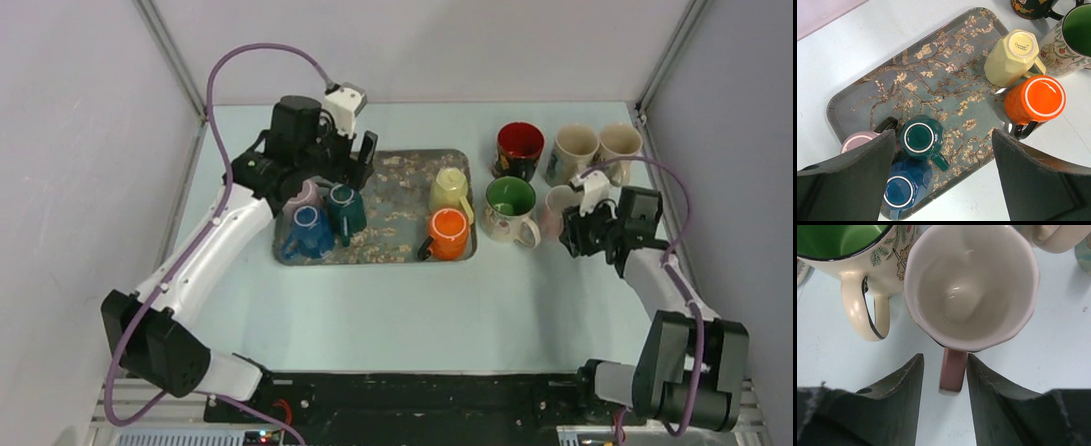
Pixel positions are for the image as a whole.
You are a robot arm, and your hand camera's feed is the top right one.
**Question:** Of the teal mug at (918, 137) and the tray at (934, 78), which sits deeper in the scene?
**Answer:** the tray

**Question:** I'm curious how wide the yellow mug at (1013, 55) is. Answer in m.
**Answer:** 0.114 m

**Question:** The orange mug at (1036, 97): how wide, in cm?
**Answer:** 8.0 cm

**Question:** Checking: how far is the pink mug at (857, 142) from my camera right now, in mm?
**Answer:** 311 mm

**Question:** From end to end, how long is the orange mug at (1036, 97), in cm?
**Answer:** 11.3 cm

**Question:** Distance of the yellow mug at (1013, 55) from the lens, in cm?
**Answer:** 30.0 cm

